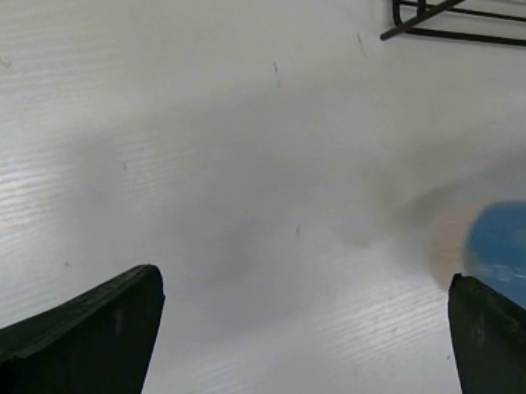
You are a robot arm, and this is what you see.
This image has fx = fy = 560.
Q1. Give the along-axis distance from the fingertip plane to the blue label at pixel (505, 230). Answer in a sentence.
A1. Counting only the direction the gripper points, the blue label at pixel (505, 230) is ahead of the jaw tips by 91 mm.

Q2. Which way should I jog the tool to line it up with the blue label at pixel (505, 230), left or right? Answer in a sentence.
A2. The blue label at pixel (505, 230) lies to the gripper's right.

